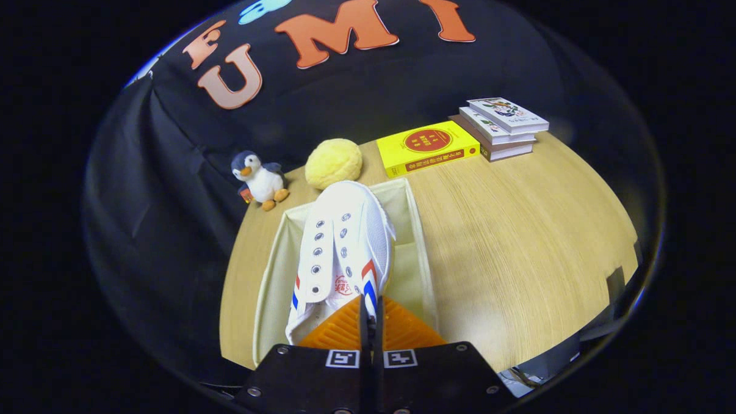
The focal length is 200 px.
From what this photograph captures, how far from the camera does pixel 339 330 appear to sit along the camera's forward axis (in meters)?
0.090

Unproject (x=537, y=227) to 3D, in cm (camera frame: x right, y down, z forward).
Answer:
(32.5, 4.0, 27.9)

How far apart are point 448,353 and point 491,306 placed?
0.252 meters

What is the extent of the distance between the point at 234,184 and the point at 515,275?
3.905ft

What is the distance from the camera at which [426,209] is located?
16.00 inches

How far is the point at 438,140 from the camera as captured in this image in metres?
0.504

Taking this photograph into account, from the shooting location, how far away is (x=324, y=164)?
0.488m

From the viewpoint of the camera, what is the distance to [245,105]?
605 millimetres

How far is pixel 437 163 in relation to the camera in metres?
0.486

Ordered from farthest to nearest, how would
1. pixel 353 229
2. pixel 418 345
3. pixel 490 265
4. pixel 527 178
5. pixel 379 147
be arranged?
pixel 379 147
pixel 527 178
pixel 490 265
pixel 353 229
pixel 418 345

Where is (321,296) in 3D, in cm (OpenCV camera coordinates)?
(-3.5, 7.6, 13.2)

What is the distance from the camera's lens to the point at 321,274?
0.143 meters

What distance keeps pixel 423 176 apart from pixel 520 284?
355 millimetres

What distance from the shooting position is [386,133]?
74.1 centimetres

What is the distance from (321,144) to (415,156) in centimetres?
26.4

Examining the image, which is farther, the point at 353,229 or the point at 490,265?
the point at 490,265

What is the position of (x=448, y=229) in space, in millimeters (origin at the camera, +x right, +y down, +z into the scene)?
(151, 49, 355)

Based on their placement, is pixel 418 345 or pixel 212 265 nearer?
pixel 418 345

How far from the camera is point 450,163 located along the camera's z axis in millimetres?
482

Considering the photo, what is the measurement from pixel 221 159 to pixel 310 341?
3.501 ft

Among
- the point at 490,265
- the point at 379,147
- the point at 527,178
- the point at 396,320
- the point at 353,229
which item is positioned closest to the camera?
the point at 396,320

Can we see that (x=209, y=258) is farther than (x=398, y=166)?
Yes

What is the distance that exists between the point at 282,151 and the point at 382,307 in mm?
870
